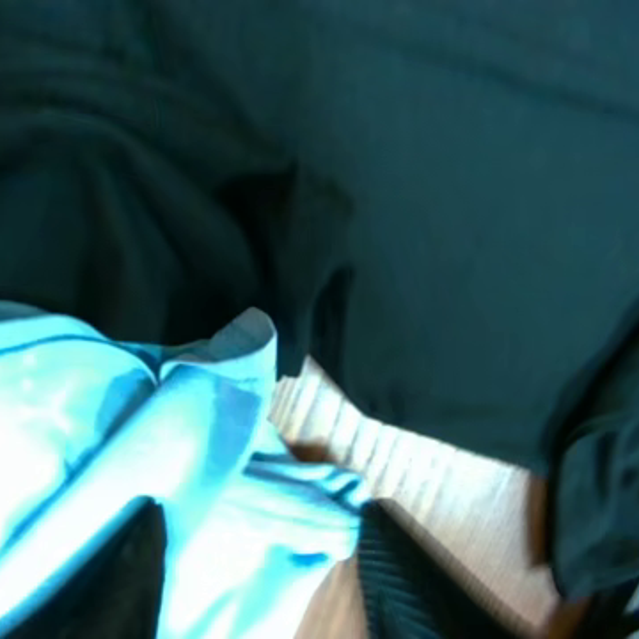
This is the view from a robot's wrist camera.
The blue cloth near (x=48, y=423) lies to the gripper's left.
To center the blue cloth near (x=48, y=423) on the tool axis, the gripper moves 7.3 centimetres to the left and 4.4 centimetres down.
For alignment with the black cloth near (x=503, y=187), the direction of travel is right.
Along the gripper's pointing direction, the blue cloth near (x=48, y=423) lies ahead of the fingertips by 9.2 centimetres.
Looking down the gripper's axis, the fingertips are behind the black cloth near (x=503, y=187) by 16.1 centimetres.
